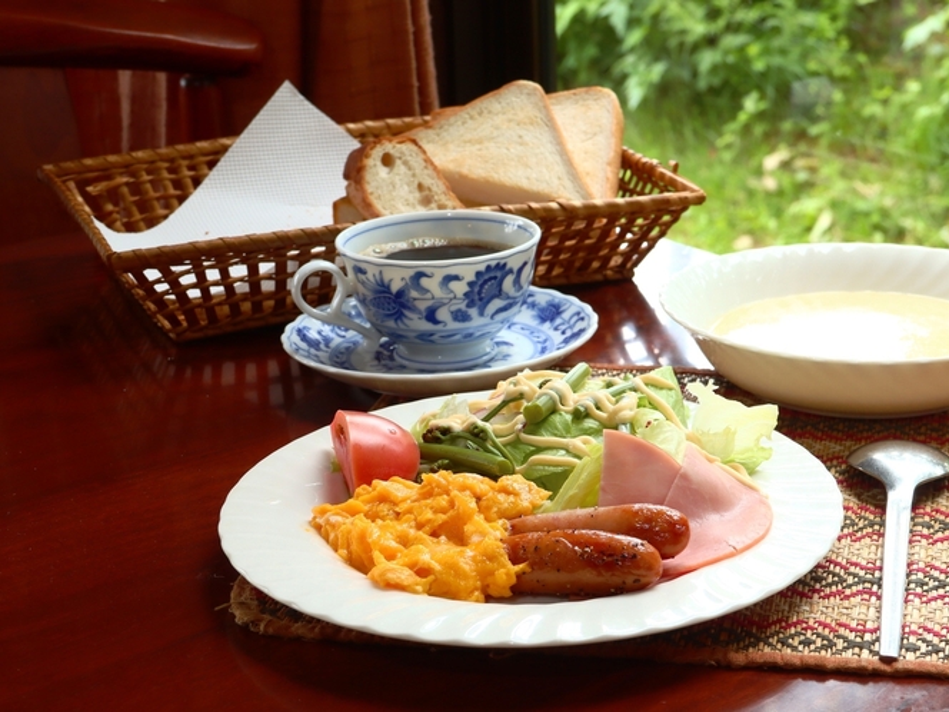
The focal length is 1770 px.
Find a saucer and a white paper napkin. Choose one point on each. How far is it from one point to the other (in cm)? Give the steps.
Saucer: pixel (393, 376), depth ≈ 85.2 cm
White paper napkin: pixel (260, 179), depth ≈ 110.5 cm
Difference across the image ≈ 16.8 cm
Depth difference = 110.5 - 85.2 = 25.3 cm
Total distance = √(difference across the image² + depth difference²) = √(16.8² + 25.3²) = 30.4 cm
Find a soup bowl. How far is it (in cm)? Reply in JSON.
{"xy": [865, 275], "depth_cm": 92.9}
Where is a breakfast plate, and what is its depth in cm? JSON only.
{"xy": [515, 621], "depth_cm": 64.4}
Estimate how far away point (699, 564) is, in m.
0.679
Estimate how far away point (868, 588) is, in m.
0.698
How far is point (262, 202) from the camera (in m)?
1.095
